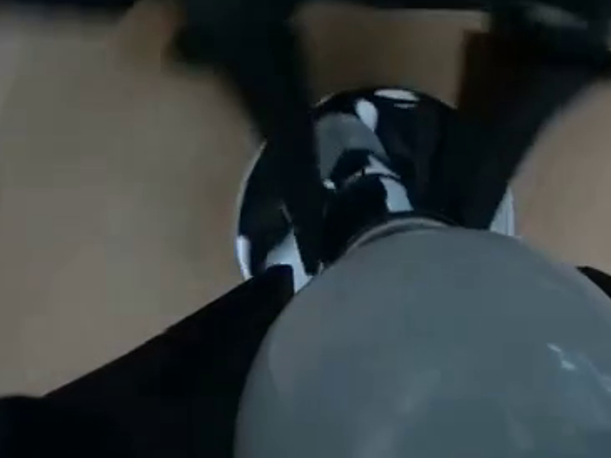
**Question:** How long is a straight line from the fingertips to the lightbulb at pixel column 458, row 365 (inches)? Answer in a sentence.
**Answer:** I estimate 1.8in.

